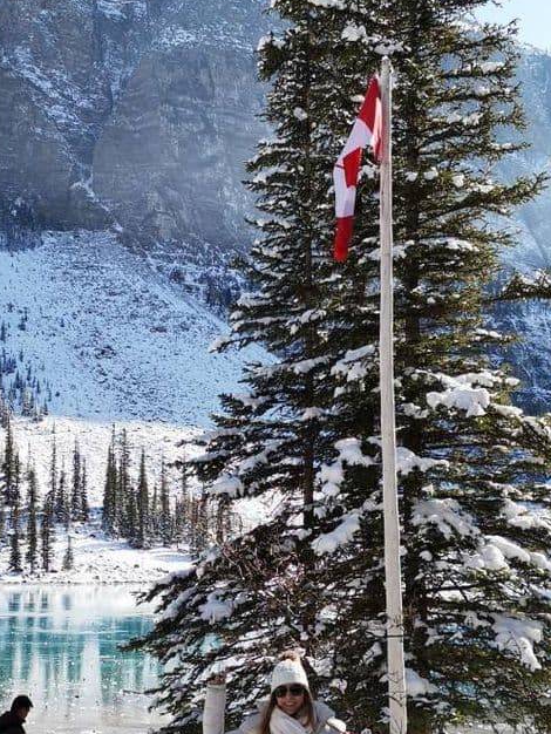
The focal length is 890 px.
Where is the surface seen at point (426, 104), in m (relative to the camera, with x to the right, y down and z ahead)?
(2.11, -3.63, 13.06)

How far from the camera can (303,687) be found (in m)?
4.47

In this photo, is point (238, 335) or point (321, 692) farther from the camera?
point (238, 335)

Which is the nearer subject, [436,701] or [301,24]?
[436,701]

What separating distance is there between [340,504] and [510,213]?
4.62 meters

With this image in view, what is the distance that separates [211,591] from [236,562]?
2.39 meters

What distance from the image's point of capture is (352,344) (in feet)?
41.7

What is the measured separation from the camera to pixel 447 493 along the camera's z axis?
1167 cm

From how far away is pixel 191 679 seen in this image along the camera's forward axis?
12490mm

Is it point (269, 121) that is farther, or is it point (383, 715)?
point (269, 121)

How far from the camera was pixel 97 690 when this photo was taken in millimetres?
36818

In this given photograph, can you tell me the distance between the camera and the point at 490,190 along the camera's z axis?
40.7ft

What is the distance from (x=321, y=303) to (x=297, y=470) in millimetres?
2611

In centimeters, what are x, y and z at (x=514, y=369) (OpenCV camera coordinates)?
(328, 6, 1239)

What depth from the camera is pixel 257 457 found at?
526 inches

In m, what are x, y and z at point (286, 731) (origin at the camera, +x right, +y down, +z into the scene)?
(0.06, 1.87, 4.41)

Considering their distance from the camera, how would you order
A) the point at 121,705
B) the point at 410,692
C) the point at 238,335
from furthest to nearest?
the point at 121,705, the point at 238,335, the point at 410,692

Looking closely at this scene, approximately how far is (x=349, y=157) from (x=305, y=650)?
18.8 feet

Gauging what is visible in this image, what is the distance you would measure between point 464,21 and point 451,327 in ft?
14.2

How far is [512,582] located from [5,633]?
2000 inches

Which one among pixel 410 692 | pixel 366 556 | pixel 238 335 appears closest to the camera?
pixel 410 692

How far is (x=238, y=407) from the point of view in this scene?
13779mm

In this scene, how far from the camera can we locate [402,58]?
1279cm
